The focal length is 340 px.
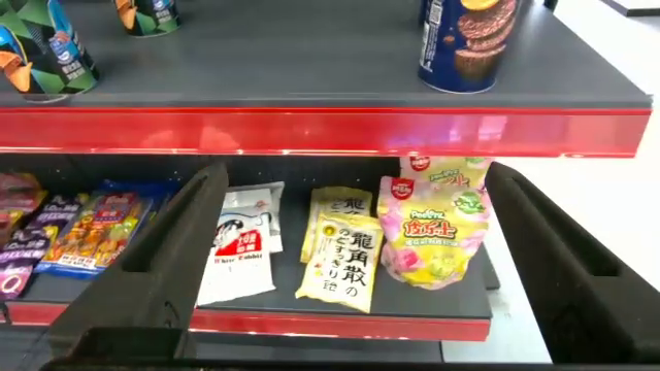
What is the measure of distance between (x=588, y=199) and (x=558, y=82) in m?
1.434

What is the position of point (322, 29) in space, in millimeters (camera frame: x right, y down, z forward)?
(-11, -187, 401)

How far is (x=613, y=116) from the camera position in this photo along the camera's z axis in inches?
10.53

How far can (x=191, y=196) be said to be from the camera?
106 mm

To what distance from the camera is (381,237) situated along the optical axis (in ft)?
2.227

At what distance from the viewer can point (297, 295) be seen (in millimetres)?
605

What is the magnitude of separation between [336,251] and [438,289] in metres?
0.196

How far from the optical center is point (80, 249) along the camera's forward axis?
66.4cm

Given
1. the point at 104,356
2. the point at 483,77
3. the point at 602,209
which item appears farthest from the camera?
the point at 602,209

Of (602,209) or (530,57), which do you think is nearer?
(530,57)

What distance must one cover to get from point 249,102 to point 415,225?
361 millimetres

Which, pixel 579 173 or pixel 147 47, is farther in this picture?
pixel 579 173

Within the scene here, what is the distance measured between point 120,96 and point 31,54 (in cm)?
6.4

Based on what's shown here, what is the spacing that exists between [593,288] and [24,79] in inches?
15.13

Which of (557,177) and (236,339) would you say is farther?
(557,177)

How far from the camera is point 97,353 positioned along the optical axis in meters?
0.062

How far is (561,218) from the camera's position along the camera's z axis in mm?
96

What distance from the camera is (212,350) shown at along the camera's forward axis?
3.095 feet

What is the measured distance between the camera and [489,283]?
1155 mm

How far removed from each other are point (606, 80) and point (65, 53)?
449mm

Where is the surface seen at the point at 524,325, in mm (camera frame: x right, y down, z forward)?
(605, 432, 1077)

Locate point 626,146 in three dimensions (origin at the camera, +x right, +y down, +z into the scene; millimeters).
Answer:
(238, -33, 277)

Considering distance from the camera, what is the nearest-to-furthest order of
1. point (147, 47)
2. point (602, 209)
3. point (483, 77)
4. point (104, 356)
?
point (104, 356) < point (483, 77) < point (147, 47) < point (602, 209)
